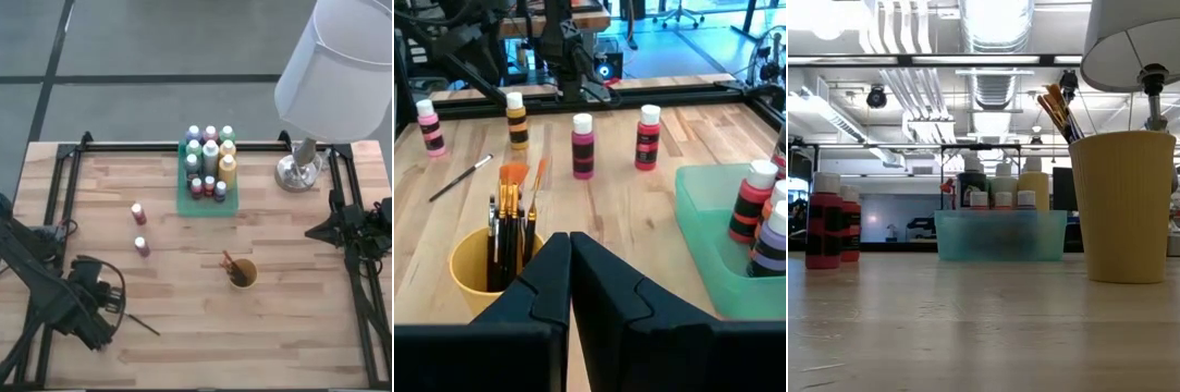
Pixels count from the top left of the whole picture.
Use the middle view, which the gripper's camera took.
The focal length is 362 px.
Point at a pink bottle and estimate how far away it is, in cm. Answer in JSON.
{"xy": [426, 126], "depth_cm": 62.6}
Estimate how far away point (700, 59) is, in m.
3.40
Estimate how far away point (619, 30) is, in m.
4.01
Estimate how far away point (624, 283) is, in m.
0.07
